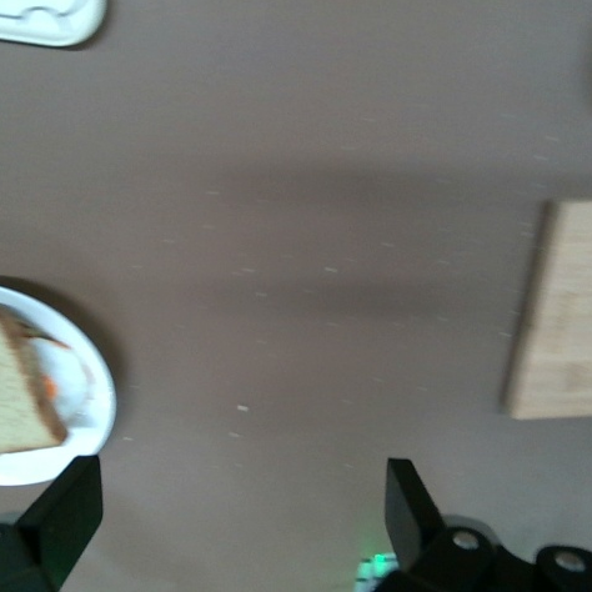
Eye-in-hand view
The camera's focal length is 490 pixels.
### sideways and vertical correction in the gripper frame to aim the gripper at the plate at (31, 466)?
9.3 inches left, 5.9 inches down

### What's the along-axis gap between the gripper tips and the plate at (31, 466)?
Approximately 12.1 inches

